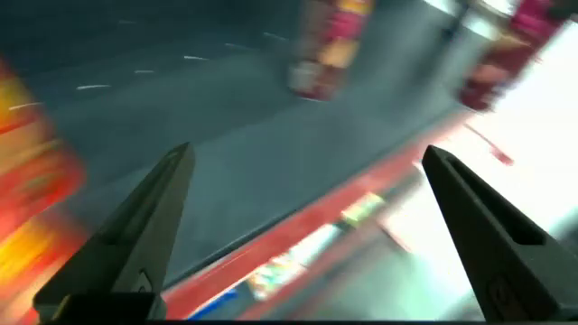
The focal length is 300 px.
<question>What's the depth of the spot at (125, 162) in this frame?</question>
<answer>0.338 meters</answer>
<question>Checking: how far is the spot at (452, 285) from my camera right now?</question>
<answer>1.300 meters</answer>
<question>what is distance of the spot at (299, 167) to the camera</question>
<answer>0.366 meters</answer>
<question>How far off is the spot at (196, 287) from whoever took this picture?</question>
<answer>0.275 meters</answer>
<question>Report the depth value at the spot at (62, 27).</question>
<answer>0.329 meters</answer>
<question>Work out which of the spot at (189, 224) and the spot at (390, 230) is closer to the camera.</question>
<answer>the spot at (189, 224)</answer>
